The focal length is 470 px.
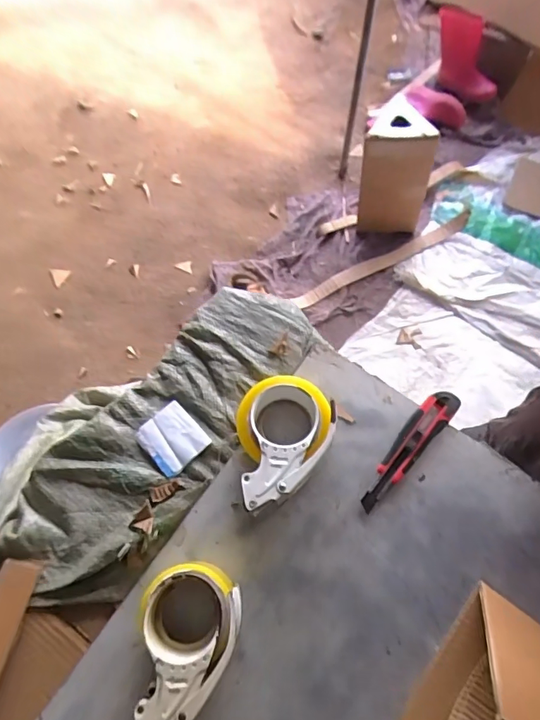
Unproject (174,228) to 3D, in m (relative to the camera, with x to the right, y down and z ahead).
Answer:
(-0.346, -0.476, 1.687)

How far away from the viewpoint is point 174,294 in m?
1.55

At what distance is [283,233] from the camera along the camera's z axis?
166.1cm

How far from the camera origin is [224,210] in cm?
168.4

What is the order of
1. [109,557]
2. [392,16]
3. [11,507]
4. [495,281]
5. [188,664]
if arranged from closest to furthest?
[188,664], [109,557], [11,507], [495,281], [392,16]

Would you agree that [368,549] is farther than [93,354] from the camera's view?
No

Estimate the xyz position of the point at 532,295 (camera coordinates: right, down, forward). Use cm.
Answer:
(79.6, -19.5, 141.9)

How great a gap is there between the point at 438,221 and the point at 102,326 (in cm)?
116.6

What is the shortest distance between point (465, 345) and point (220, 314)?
0.99 m

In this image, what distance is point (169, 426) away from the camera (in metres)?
0.60

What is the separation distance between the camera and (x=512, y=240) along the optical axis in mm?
1491

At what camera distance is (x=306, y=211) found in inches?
66.09

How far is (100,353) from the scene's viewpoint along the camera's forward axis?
1.49 metres

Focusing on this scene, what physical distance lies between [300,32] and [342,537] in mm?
2622

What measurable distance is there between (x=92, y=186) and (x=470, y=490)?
170.5 centimetres

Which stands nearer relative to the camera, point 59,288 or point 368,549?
point 368,549

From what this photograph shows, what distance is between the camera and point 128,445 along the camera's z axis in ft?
1.95

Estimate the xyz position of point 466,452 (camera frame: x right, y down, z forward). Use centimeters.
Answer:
(24.5, 11.4, 58.1)

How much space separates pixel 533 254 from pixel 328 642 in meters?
1.39

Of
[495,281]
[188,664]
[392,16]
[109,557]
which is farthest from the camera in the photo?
[392,16]

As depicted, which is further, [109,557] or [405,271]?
[405,271]

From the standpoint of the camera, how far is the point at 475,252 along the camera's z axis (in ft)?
4.84

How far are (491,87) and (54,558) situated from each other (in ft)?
6.24
